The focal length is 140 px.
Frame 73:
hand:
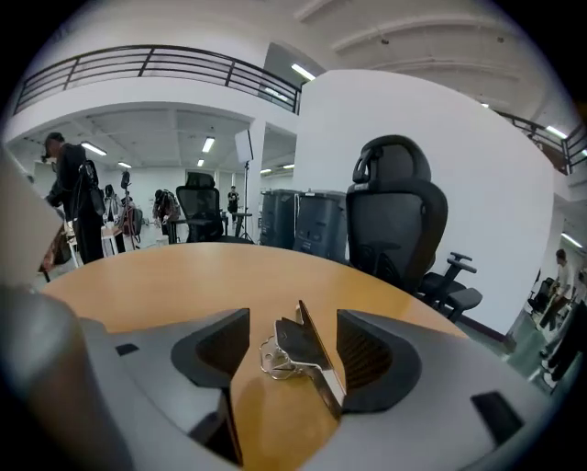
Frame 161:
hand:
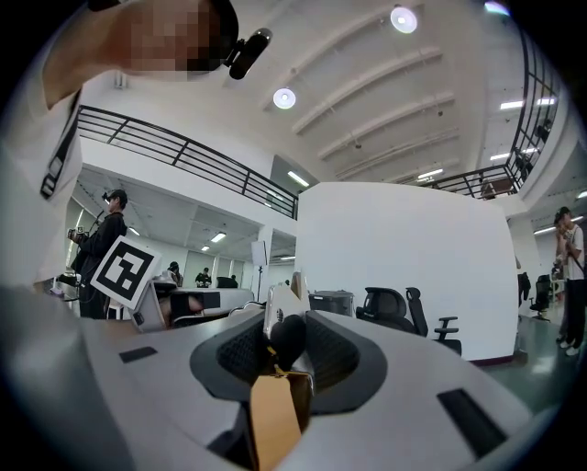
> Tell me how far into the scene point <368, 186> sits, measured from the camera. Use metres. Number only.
2.64
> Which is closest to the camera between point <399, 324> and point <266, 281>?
point <399, 324>
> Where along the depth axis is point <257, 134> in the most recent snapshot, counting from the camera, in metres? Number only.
3.68
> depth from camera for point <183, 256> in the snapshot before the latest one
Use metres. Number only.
0.35
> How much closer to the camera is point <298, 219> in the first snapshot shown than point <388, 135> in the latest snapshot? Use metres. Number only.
2.38
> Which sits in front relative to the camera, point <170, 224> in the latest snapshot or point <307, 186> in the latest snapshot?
point <170, 224> in the latest snapshot
